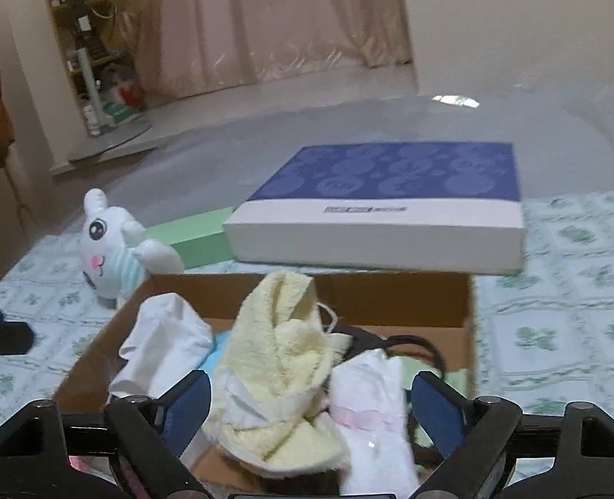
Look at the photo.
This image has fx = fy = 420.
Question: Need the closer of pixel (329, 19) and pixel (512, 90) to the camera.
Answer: Pixel (512, 90)

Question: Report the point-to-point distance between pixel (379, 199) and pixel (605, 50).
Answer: 106.9 cm

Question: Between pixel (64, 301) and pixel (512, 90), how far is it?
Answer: 117.3 cm

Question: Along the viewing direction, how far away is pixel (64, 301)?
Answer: 55.9 cm

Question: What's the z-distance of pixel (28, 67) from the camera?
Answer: 135.6 cm

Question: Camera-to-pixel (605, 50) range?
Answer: 93.3 cm

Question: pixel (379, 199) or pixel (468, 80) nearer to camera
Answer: Pixel (379, 199)

